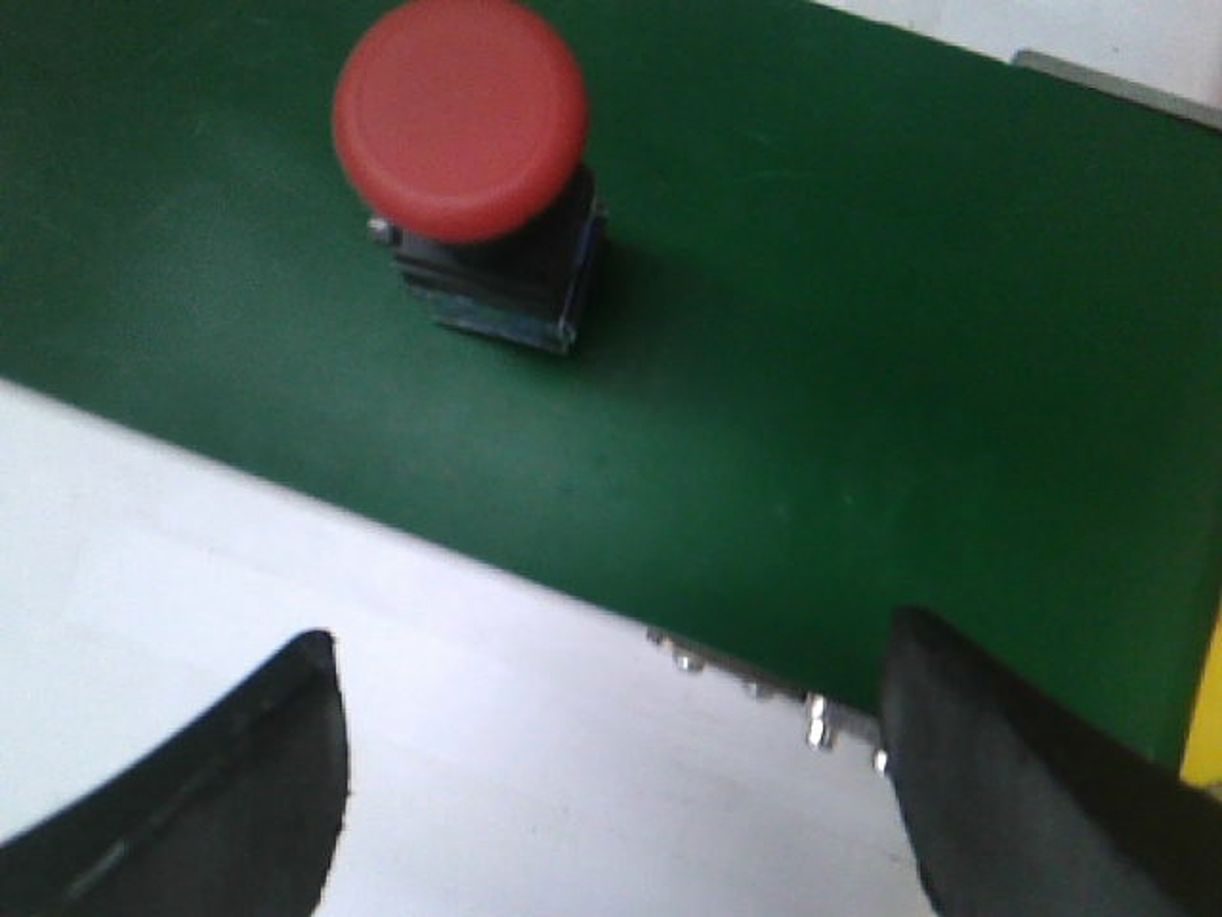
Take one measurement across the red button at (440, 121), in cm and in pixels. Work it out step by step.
Actual span ~ 3.7 cm
Edge pixels: (333, 121), (587, 121)
Span in pixels = 587 - 333 = 254 px
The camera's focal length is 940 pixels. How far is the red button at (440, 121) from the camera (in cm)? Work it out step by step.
Depth = focal length * actual span / span in pixels = 940 * 3.7 / 254 = 13.7 cm
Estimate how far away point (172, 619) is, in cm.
27.0
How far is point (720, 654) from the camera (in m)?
0.200
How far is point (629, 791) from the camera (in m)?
0.261
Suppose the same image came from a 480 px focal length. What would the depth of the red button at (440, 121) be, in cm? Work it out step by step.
Depth = focal length * actual span / span in pixels = 480 * 3.7 / 254 = 7.0 cm
